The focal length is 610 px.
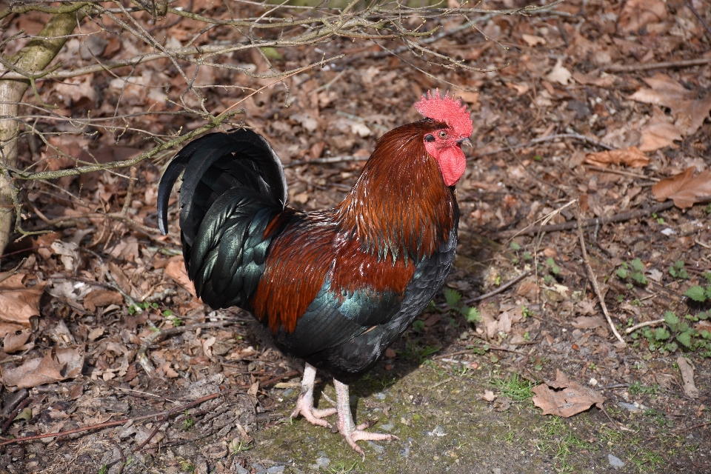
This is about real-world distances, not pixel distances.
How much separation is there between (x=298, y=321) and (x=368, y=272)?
53 cm

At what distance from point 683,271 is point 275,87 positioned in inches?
177

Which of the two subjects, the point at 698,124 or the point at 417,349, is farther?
the point at 698,124

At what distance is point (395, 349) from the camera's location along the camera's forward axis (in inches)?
189

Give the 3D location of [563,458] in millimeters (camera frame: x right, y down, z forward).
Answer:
(1321, 1410, 3863)

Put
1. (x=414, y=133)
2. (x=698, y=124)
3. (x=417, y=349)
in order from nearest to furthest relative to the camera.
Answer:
(x=414, y=133) → (x=417, y=349) → (x=698, y=124)

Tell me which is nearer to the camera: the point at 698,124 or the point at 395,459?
the point at 395,459

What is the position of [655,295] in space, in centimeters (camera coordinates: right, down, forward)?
(246, 48, 500)

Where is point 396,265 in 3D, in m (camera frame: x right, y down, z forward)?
(0.26, 0.18, 3.80)

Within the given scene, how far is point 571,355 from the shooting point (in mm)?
4660

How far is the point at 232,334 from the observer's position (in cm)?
481

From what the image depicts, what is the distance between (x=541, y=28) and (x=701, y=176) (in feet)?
9.71

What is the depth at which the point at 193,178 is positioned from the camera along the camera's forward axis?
3.46m

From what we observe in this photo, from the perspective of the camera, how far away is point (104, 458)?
3732 millimetres

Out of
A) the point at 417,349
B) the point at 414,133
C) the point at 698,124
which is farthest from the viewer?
the point at 698,124

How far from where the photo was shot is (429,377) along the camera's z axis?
14.8 feet

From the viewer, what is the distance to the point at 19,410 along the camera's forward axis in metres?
3.91

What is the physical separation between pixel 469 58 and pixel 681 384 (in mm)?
4304

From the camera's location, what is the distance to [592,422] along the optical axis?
4137mm

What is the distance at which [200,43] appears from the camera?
275 inches

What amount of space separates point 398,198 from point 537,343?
1.87 meters

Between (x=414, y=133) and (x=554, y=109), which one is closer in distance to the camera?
(x=414, y=133)

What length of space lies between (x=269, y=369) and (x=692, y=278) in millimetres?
3556
